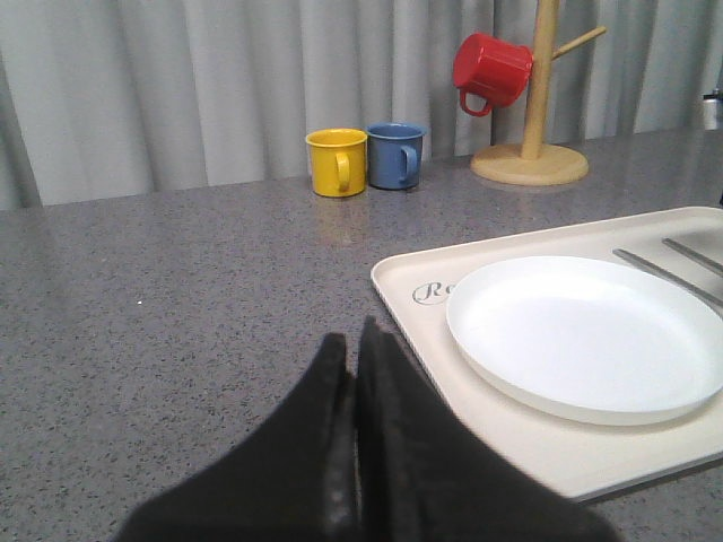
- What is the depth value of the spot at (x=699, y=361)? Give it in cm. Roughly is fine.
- 37 centimetres
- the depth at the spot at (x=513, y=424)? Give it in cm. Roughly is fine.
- 33 centimetres
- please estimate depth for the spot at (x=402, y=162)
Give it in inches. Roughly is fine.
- 27 inches
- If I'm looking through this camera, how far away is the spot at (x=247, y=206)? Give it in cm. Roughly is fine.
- 68 centimetres
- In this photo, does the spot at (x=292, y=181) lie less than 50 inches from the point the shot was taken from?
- Yes
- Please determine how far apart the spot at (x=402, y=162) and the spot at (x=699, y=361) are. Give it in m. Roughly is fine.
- 0.40 metres
